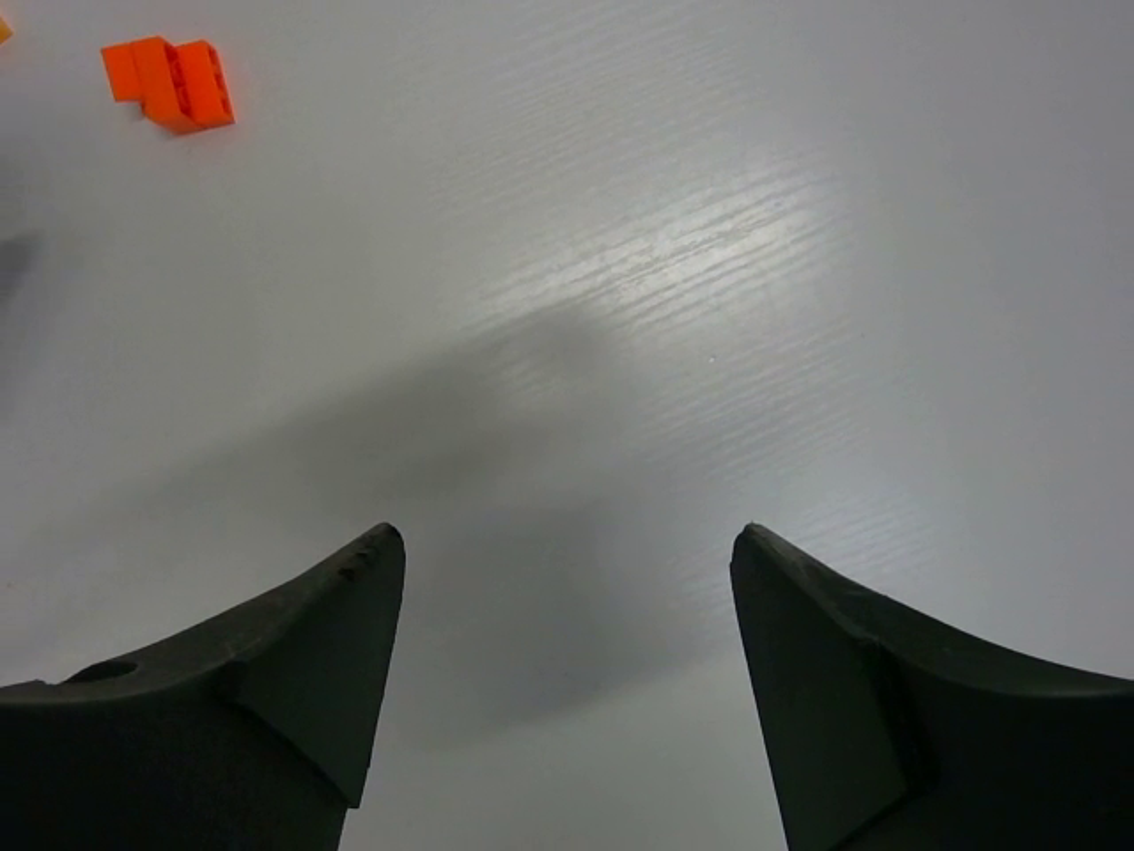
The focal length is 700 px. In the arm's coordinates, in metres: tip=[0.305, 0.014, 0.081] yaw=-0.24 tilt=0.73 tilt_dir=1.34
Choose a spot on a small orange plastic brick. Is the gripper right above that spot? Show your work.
Small orange plastic brick: at (209, 107)
Where the gripper would land: (573, 466)
Error right in the image ≈ -0.115 m
Error up in the image ≈ 0.120 m
Image right, in the arm's axes = (cos(yaw), sin(yaw)) = (cos(-0.24), sin(-0.24)) = (0.971, -0.238)
Image up, in the arm's axes = (-sin(yaw), cos(yaw)) = (0.238, 0.971)
Move = error right * image right + error up * image up = -0.115 * (0.971, -0.238) + 0.120 * (0.238, 0.971) = (-0.083, 0.144) m
New position = tip + move = (0.305, 0.014) + (-0.083, 0.144) = (0.222, 0.158) m
Length of the move = sqrt((-0.083)^2 + 0.144^2) = 0.166 m
Lined up (within 0.02 m)? 0.166 >= 0.02, so no
